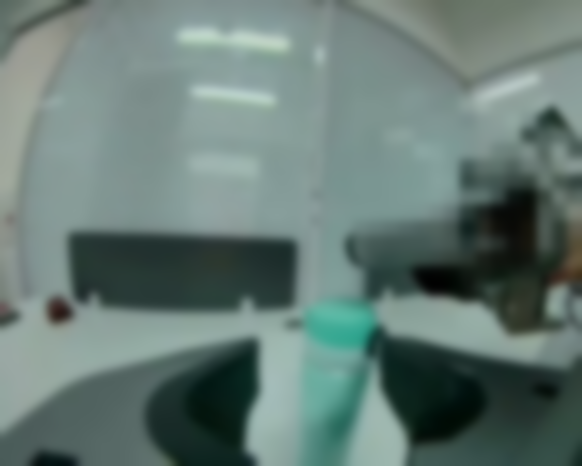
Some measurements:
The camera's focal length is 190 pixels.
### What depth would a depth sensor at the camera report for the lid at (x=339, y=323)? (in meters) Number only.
0.117

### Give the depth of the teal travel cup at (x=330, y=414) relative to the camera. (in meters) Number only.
0.118

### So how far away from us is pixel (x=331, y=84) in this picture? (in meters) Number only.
0.681

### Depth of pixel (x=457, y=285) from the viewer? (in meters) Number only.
0.124

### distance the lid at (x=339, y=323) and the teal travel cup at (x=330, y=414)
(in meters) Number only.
0.091

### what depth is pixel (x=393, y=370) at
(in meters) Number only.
0.065

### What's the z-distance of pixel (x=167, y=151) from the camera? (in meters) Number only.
0.566

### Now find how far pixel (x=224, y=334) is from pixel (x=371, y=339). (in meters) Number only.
0.470

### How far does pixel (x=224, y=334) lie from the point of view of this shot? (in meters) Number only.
0.468

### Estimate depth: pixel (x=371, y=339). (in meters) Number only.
0.114

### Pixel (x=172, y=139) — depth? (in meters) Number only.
0.569

